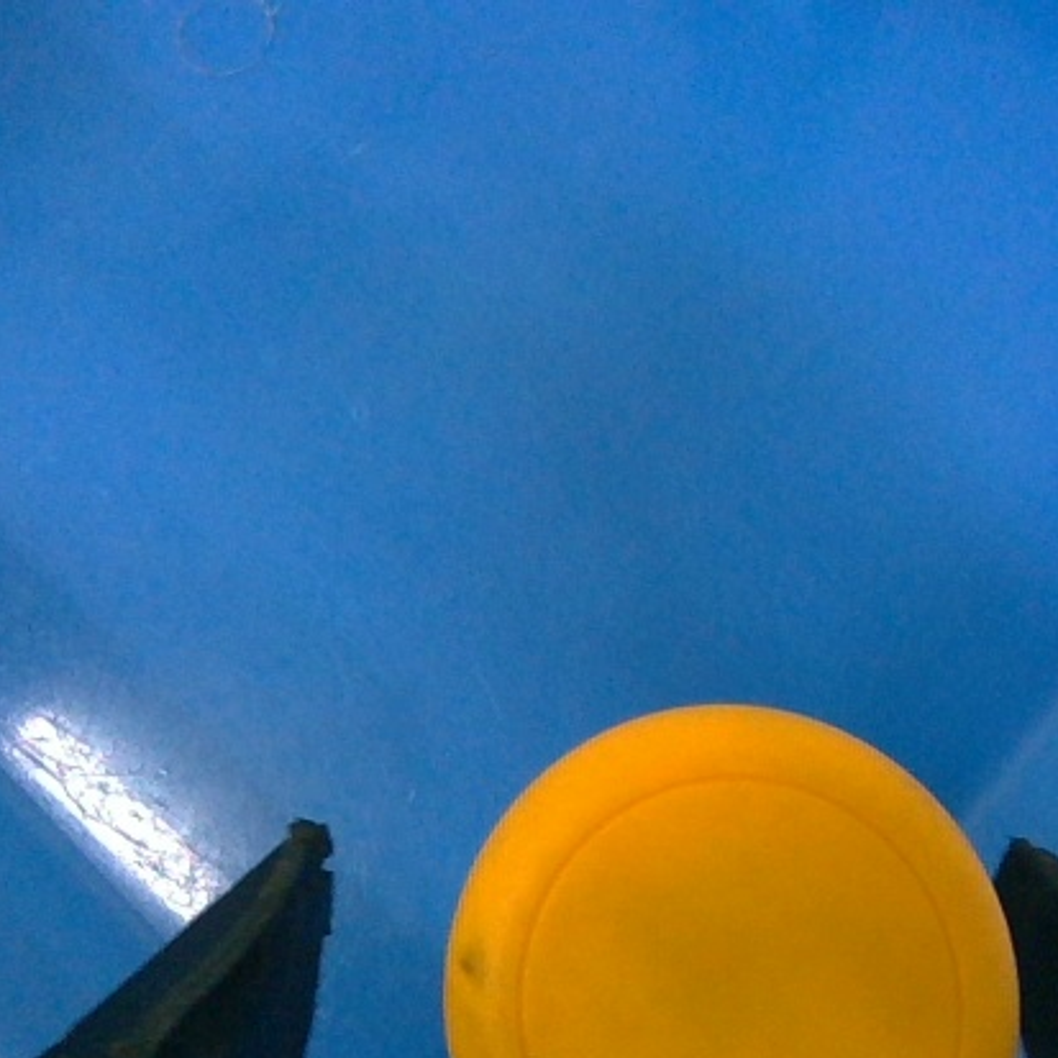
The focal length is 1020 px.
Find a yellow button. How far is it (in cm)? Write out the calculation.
Pixel: (733, 967)
Edges: (447, 968), (1013, 968)
Size in the image = 1013 − 447 = 566 px
Real size ≈ 4.1 cm
Distance = focal length × real size ÷ size in the image = 1020 × 4.1 ÷ 566 = 7.4 cm
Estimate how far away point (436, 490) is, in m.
0.157
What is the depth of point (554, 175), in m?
0.168
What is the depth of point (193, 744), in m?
0.150
